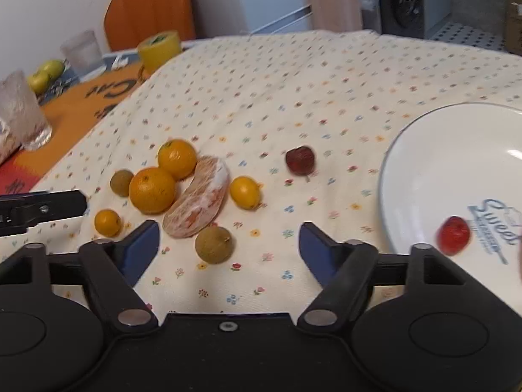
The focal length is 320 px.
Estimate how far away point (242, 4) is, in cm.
95.1
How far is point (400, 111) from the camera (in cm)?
29.4
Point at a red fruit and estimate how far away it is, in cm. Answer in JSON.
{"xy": [453, 237], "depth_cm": 16.0}
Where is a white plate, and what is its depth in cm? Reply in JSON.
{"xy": [484, 164], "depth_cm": 19.9}
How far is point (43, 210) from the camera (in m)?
0.18
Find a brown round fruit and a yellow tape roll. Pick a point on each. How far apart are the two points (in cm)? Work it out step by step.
Brown round fruit: at (213, 242), depth ≈ 21.8 cm
Yellow tape roll: at (161, 47), depth ≈ 53.4 cm
Offset across the image ≈ 27.3 cm
Depth offset = 53.4 - 21.8 = 31.6 cm
Straight-line distance = √(offset across the image² + depth offset²) = √(27.3² + 31.6²) = 41.8 cm
